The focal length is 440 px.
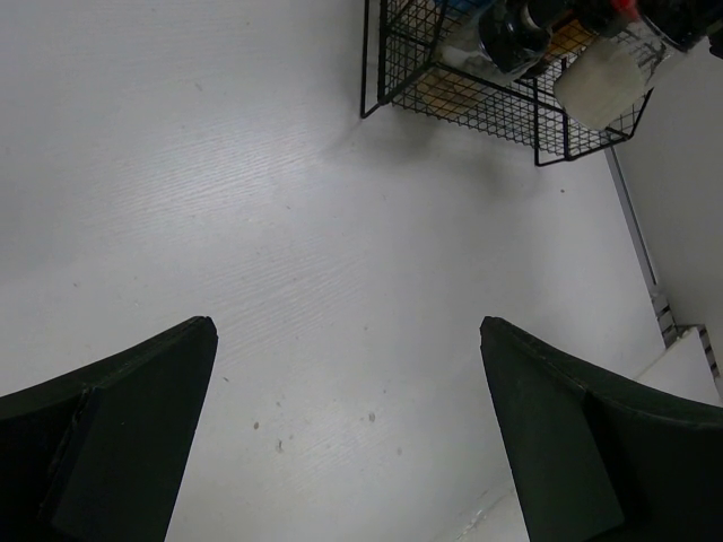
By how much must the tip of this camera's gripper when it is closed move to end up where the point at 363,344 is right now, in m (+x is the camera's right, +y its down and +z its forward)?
(0.005, 0.046, 0.261)

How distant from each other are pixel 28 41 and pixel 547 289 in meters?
0.54

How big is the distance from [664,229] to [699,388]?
9.66 inches

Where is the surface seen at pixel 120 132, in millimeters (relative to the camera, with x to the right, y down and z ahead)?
(-184, -109, 331)

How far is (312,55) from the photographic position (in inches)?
16.14

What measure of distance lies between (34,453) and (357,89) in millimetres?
420

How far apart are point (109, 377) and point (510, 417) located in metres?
0.10

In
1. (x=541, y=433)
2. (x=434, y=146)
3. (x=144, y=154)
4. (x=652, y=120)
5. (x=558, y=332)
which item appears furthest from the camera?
(x=652, y=120)

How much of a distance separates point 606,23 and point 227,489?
50.3 centimetres

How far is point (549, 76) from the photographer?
0.56m

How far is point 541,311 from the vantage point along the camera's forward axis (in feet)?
1.71

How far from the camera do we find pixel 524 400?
0.11 metres

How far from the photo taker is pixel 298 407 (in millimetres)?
378

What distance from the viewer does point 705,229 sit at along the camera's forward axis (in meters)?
0.62

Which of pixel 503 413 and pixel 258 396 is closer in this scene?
pixel 503 413

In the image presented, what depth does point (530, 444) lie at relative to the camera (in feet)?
0.35

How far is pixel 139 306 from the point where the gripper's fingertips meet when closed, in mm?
240

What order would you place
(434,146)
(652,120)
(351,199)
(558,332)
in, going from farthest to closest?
(652,120) > (558,332) > (434,146) > (351,199)

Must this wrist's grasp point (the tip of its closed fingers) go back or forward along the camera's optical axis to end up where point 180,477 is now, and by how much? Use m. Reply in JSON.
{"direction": "back", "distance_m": 0.027}

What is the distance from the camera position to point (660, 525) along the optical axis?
0.07 metres

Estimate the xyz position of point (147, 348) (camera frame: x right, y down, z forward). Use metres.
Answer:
(-0.054, 0.018, 0.110)

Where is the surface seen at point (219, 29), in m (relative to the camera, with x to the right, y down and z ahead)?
(-0.123, -0.210, 0.371)

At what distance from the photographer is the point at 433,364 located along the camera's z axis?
0.45 meters

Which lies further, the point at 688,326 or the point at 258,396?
the point at 688,326

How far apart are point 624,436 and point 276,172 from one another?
0.36 m

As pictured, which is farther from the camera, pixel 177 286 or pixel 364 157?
pixel 364 157

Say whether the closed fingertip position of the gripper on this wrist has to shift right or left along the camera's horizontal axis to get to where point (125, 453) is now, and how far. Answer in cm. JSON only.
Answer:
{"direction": "left", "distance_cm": 4.5}
